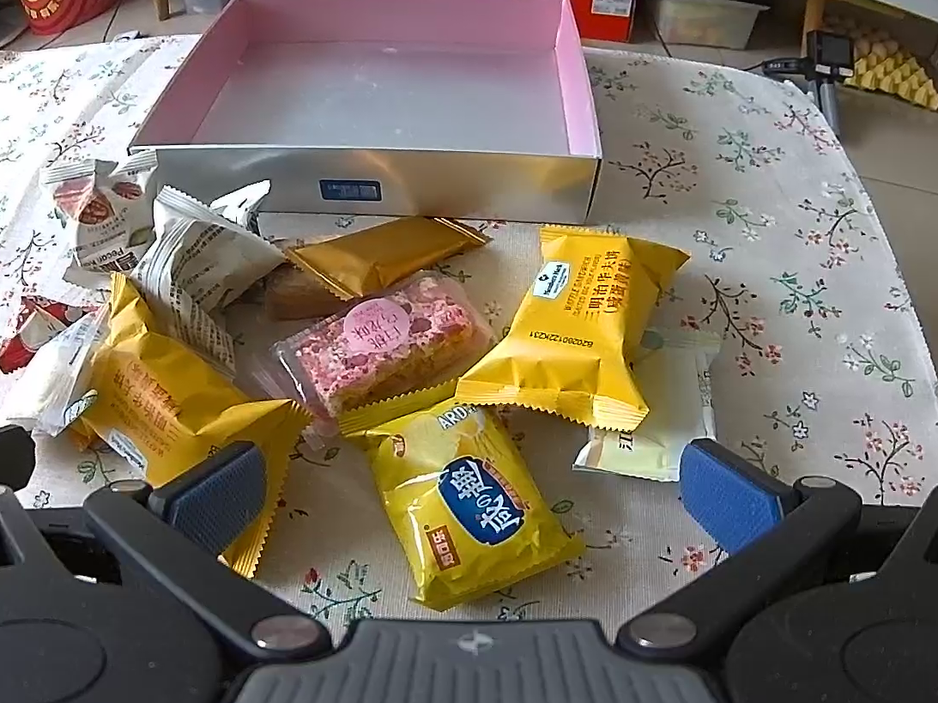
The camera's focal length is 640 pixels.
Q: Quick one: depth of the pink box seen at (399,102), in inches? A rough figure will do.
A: The pink box seen at (399,102) sits about 16 in away.
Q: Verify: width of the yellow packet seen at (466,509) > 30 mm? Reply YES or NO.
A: YES
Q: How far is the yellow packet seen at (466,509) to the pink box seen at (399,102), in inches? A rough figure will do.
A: Roughly 11 in in a straight line.
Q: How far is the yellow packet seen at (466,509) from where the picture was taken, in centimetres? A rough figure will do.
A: Somewhere near 21 cm.
